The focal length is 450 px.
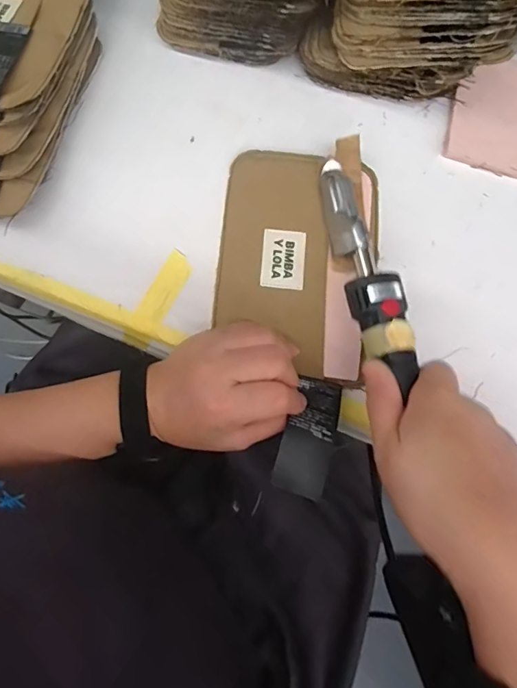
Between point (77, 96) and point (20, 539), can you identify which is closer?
point (20, 539)

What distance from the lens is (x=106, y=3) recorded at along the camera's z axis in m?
0.382

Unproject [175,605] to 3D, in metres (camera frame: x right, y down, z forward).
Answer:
(-0.053, 0.145, 0.297)

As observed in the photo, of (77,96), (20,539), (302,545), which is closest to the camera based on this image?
(20,539)

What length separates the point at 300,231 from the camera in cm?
37.6

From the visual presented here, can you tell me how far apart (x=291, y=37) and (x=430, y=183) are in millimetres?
180

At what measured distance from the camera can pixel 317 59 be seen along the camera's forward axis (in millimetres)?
359

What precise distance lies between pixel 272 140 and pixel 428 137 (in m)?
0.139

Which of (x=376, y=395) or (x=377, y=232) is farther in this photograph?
(x=377, y=232)

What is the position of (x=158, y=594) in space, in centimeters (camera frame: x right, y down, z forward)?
(-6.1, 13.7, 29.0)

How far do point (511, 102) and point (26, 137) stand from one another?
0.430 m

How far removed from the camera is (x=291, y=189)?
376mm

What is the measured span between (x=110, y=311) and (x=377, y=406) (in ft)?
0.698

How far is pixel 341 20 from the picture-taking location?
32.3 centimetres

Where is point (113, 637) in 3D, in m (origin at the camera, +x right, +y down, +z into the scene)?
(-0.073, 0.135, 0.243)

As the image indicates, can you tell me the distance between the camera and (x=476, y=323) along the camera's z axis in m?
0.398

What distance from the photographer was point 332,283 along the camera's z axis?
14.71 inches

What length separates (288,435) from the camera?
1.134 ft

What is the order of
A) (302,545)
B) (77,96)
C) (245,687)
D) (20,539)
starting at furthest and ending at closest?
1. (302,545)
2. (77,96)
3. (245,687)
4. (20,539)

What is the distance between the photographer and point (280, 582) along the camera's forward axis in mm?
468

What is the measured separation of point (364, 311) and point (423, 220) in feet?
0.429

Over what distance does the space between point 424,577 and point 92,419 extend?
0.760ft
